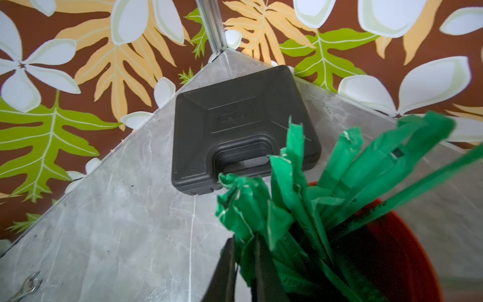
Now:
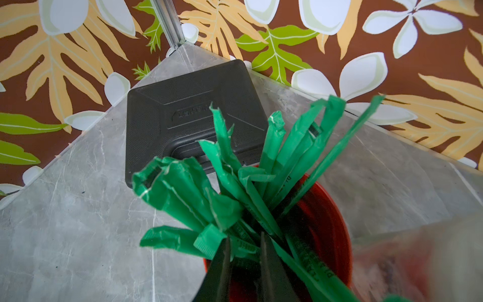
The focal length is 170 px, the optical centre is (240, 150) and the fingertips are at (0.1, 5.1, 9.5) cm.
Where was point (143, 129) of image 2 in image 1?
[189, 132]
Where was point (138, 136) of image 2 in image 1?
[184, 138]
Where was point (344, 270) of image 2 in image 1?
out of view
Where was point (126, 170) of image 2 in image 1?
[173, 170]
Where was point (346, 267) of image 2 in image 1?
out of view
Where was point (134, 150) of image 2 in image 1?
[180, 152]
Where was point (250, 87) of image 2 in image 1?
[296, 94]
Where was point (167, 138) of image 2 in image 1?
[211, 142]
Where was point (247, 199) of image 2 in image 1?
[307, 220]
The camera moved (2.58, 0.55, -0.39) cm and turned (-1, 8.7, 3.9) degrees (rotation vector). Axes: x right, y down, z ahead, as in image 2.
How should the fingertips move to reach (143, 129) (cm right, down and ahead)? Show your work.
In image 1: (189, 132)
Lens distortion: small
Corrected for the turn = (189, 132) rotated by (1, -8.7, -3.9) degrees = (158, 132)
Disparity in x = 158 − 143 = 15 px
Pixels from centre = 158 − 240 = -82 px
Depth = (focal length × move right − pixels from centre × move ahead) / disparity = (170 × 2.58 − (-82) × (-0.39)) / 15 = (438.6 − 31.98) / 15 = 406.62 / 15 = 27.1 cm
Right of the camera ≈ -15.5 cm
Down from the camera ≈ -3.1 cm
Offset = (right, down, depth) − fingertips = (-15.5, -3.1, 27.1) − (0.1, 5.1, 9.5) = (-15.6, -8.2, 17.6) cm
Between the fingers? no
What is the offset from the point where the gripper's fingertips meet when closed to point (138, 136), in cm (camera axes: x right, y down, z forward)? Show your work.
In image 1: (184, 138)
Lens distortion: small
Corrected for the turn = (184, 138) rotated by (1, -8.7, -3.9) degrees = (153, 139)
Disparity in x = 153 − 138 = 15 px
Pixels from centre = 153 − 240 = -87 px
Depth = (focal length × move right − pixels from centre × move ahead) / disparity = (170 × 2.58 − (-87) × (-0.39)) / 15 = (438.6 − 33.93) / 15 = 404.67 / 15 = 27.0 cm
Right of the camera = (x − centre x) × depth / focal length = (138 − 240) × 27.0 / 170 = -16.2 cm
Down from the camera = (y − centre y) × depth / focal length = (136 − 150) × 27.0 / 170 = -2.2 cm
Offset = (right, down, depth) − fingertips = (-16.2, -2.2, 27.0) − (0.1, 5.1, 9.5) = (-16.3, -7.3, 17.5) cm
Between the fingers? no
